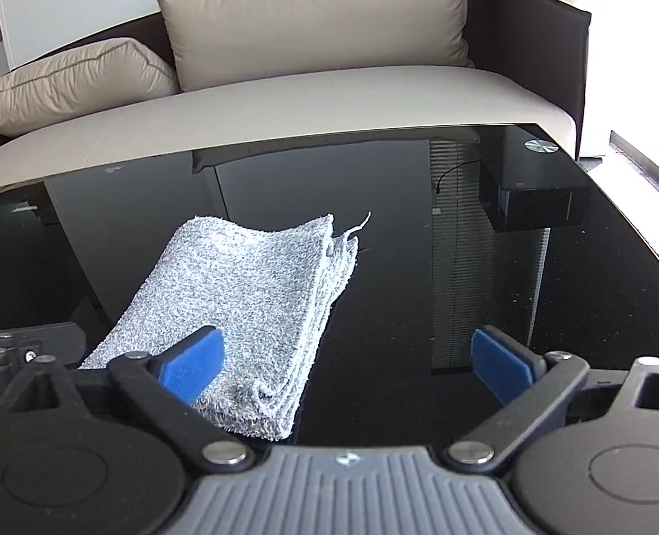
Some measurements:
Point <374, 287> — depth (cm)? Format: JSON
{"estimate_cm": 26.2}
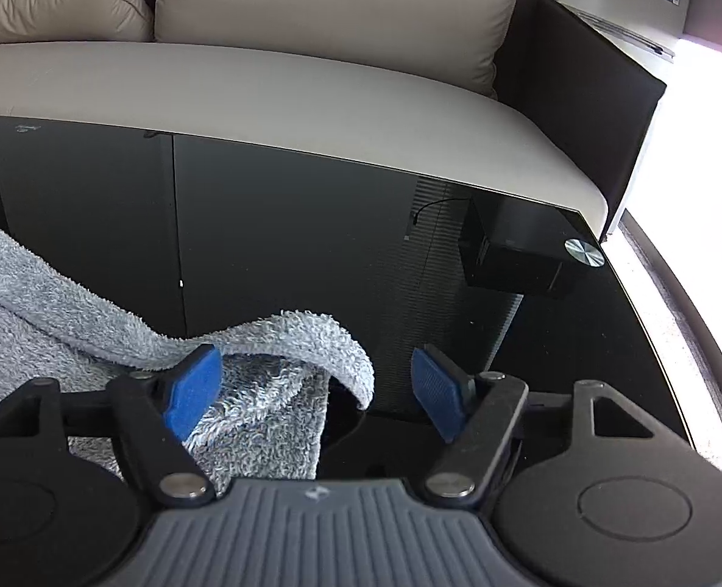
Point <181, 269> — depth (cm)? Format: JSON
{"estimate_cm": 24.8}
